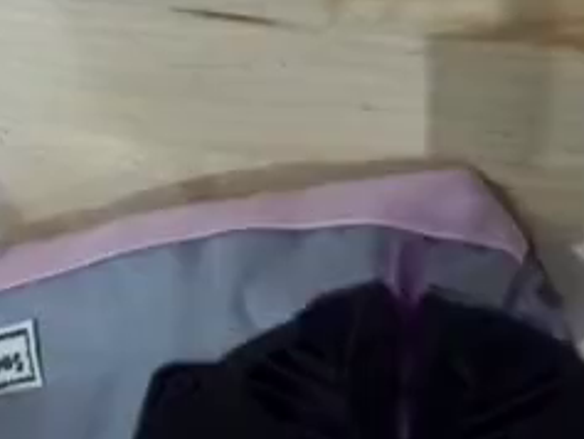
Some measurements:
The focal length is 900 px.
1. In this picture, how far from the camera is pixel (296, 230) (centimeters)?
24.5
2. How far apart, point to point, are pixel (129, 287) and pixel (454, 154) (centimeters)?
10.1
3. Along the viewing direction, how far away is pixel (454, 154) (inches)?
9.7
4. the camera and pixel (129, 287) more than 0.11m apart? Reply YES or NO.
YES
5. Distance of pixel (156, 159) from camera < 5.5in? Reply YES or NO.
NO
